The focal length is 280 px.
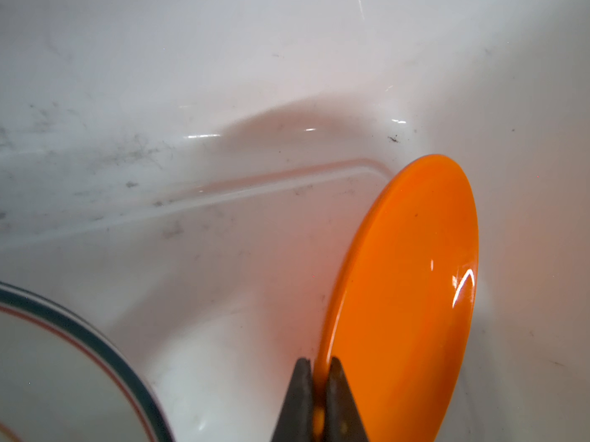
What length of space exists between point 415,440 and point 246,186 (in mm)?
154

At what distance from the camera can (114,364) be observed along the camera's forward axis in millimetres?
102

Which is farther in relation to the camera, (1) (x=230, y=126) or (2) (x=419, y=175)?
(1) (x=230, y=126)

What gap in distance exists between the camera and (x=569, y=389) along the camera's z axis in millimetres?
153

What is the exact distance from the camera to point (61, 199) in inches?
4.95

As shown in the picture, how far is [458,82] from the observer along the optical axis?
16.4 centimetres

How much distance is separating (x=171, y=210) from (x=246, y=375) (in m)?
0.083

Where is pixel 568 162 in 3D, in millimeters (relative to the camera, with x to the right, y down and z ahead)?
(142, -28, 134)

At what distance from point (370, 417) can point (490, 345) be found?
117mm

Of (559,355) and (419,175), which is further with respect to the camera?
(559,355)

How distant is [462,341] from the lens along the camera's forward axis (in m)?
0.164

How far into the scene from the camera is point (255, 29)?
10.3 centimetres

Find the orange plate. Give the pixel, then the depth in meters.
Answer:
(407,295), 0.129 meters

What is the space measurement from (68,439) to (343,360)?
9.5cm

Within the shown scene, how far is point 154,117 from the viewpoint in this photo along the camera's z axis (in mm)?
132

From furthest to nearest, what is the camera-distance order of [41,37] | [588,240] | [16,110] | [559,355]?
[559,355], [588,240], [16,110], [41,37]

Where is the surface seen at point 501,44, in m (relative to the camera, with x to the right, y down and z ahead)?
(0.111, -0.088, 0.139)

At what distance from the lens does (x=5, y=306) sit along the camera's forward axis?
0.096m
